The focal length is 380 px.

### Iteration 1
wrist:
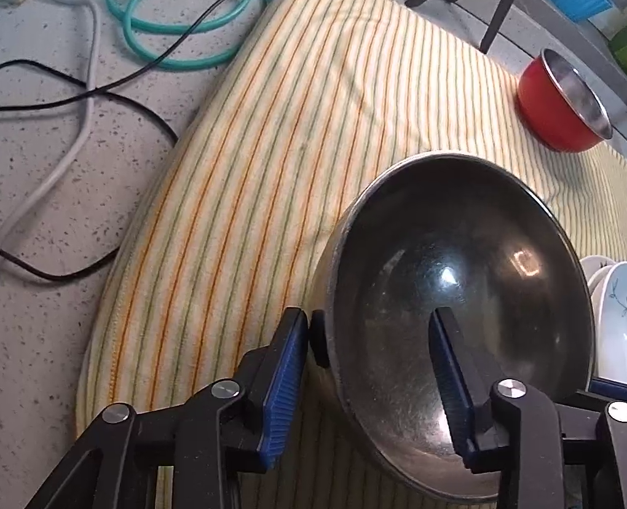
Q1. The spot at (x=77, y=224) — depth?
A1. 17.8 centimetres

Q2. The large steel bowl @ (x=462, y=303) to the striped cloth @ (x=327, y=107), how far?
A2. 13.8 centimetres


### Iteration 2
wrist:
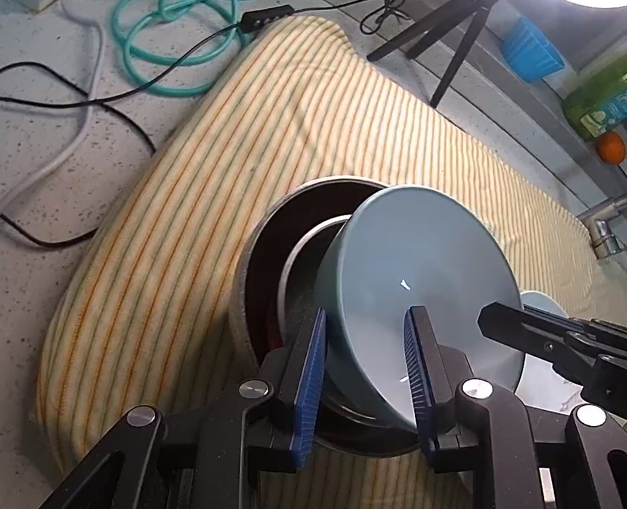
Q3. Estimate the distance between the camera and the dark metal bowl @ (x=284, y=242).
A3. 17.2 centimetres

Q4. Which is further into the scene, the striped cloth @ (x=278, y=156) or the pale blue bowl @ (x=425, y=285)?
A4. The striped cloth

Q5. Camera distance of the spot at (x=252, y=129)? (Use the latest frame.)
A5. 26.7 centimetres

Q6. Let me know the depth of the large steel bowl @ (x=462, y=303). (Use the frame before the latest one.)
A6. 17.0 centimetres

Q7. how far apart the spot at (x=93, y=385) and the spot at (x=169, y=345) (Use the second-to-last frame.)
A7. 4.1 centimetres

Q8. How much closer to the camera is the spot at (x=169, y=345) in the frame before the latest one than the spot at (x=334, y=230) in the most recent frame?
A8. 3.6 centimetres

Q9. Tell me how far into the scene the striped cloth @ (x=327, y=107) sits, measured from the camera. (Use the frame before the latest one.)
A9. 21.7 centimetres

